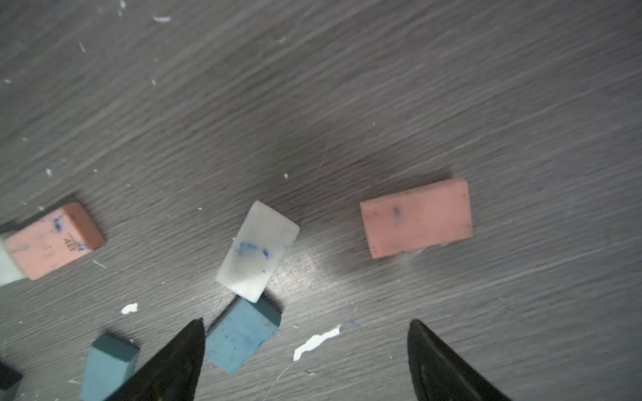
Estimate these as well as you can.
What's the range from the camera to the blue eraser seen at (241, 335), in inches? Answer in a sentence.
The distance between the lens and the blue eraser seen at (241, 335) is 4.8 inches.

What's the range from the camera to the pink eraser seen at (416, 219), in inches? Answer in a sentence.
The distance between the lens and the pink eraser seen at (416, 219) is 3.9 inches.

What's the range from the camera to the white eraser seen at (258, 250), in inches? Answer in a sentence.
The distance between the lens and the white eraser seen at (258, 250) is 4.3 inches.

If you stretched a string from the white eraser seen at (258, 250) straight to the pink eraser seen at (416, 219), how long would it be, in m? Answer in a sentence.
distance from the white eraser seen at (258, 250) to the pink eraser seen at (416, 219) is roughly 0.074 meters

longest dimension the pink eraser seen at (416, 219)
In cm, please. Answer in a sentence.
The longest side of the pink eraser seen at (416, 219) is approximately 4.5 centimeters.

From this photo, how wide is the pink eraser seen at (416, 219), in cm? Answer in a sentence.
The real width of the pink eraser seen at (416, 219) is roughly 2.6 centimeters.

